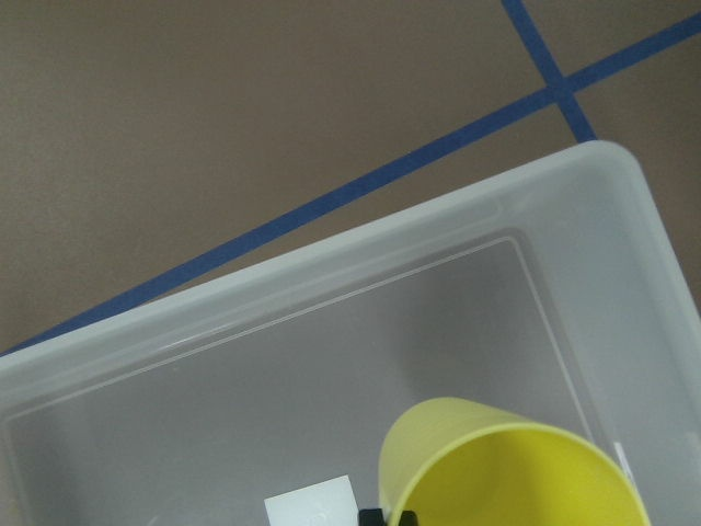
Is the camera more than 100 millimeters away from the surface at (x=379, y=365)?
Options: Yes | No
Yes
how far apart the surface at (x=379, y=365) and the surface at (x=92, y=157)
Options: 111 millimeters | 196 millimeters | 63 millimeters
196 millimeters
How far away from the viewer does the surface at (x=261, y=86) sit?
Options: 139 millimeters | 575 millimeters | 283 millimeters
283 millimeters
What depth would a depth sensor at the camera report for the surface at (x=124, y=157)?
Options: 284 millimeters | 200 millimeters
284 millimeters
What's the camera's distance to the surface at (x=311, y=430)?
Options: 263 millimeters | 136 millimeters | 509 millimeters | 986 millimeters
263 millimeters
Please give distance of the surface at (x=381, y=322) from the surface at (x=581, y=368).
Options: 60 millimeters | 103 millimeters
103 millimeters
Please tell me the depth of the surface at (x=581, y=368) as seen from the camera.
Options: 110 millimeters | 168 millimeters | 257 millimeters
257 millimeters
